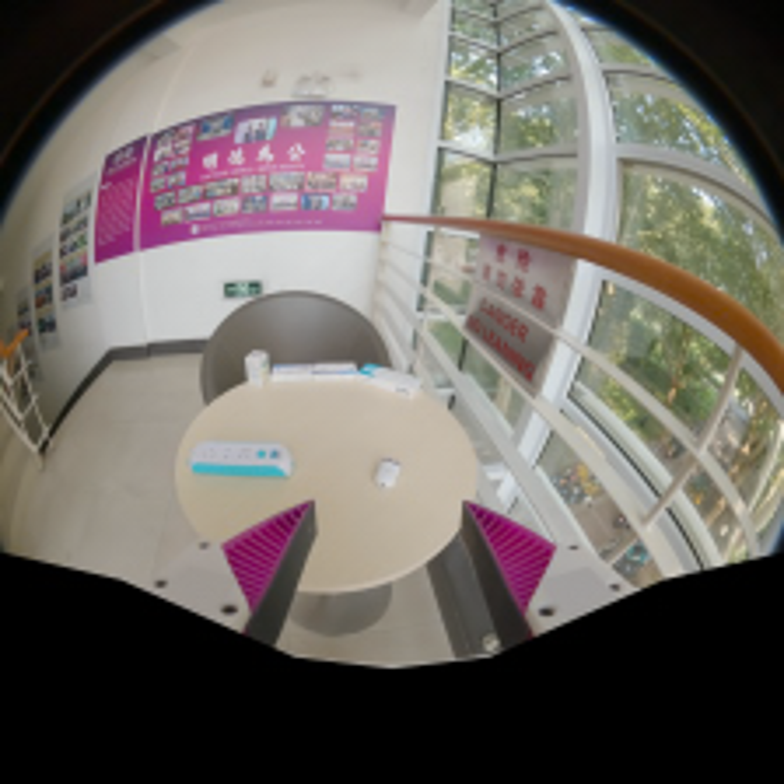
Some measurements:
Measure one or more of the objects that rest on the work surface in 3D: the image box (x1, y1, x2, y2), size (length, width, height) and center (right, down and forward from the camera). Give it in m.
1. small white box: [374, 458, 399, 486], [0.032, 0.029, 0.029], [-0.010, 0.139, 0.503] m

